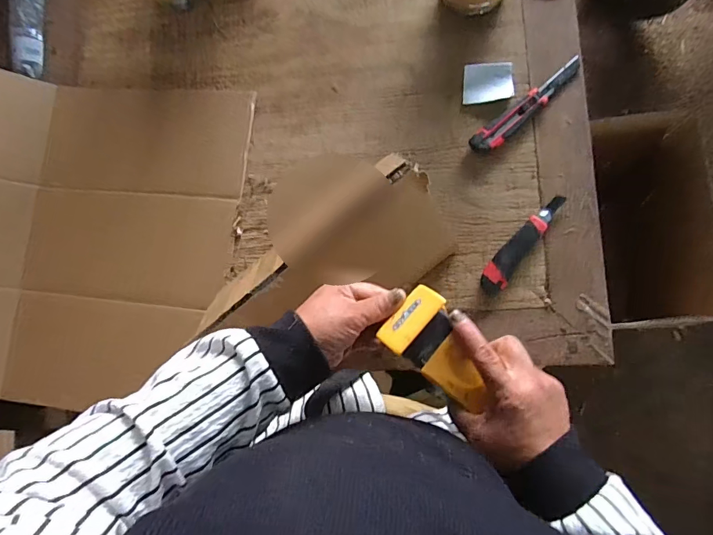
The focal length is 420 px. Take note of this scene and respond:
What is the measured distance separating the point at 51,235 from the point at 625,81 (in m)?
1.427

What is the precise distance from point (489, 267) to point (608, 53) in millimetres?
983

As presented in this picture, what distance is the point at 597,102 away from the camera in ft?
3.940

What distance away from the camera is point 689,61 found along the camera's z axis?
3.737ft

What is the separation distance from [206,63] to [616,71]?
1.114m

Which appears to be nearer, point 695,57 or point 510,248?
point 510,248

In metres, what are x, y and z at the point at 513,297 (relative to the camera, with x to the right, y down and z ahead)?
(0.244, 0.047, 0.623)

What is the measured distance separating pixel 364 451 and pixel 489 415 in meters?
0.136

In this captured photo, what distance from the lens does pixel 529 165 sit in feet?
2.078

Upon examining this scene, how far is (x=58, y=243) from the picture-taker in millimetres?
799

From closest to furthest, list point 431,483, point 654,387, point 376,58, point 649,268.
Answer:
point 431,483, point 376,58, point 649,268, point 654,387

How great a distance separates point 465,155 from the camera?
0.659 metres

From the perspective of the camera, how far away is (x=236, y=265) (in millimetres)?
729

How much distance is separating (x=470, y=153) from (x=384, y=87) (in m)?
0.183

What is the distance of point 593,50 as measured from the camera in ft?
3.950

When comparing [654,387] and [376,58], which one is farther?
[654,387]

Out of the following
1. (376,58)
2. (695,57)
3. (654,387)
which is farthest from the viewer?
(654,387)

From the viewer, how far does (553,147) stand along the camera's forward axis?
24.56 inches

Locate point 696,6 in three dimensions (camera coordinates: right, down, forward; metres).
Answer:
(0.984, -0.755, 1.121)

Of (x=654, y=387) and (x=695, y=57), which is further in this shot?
(x=654, y=387)

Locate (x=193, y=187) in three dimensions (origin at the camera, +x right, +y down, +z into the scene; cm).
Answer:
(-30.0, -14.9, 80.5)

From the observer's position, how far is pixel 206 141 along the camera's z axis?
77.5 centimetres

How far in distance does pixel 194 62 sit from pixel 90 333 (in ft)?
1.827
